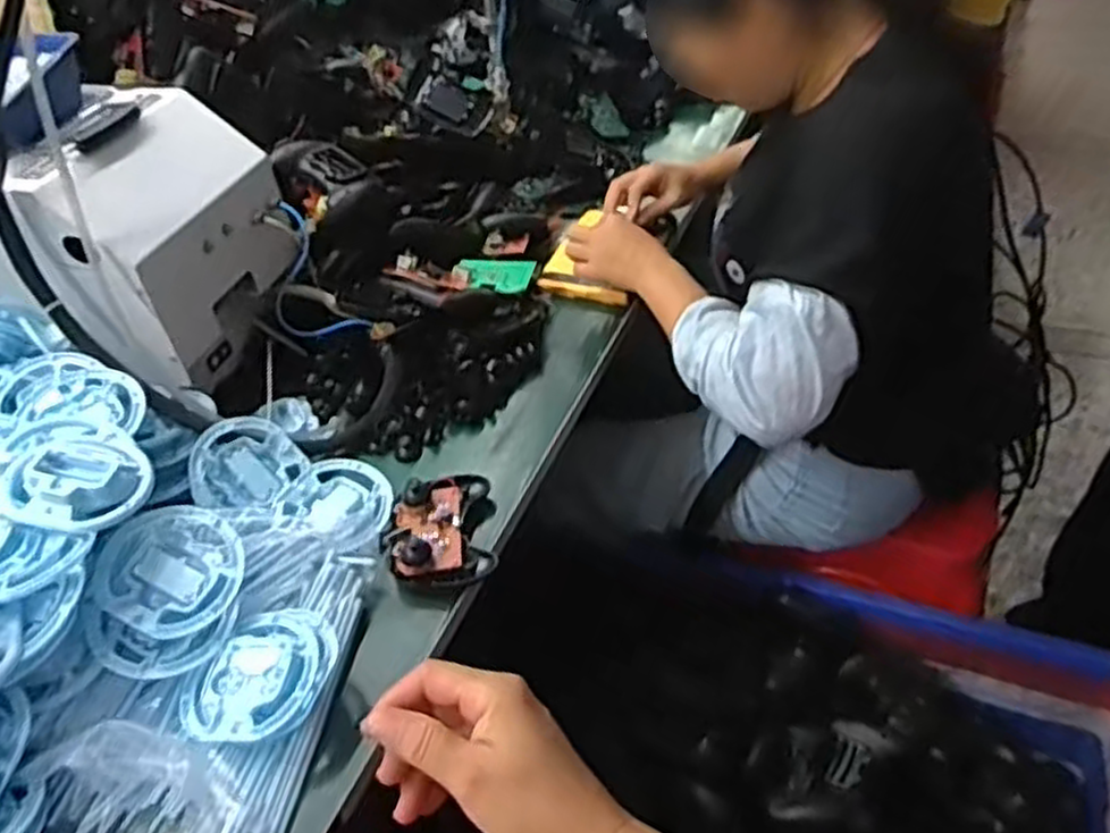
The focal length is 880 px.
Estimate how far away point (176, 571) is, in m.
0.681
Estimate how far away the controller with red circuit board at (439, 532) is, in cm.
77.7
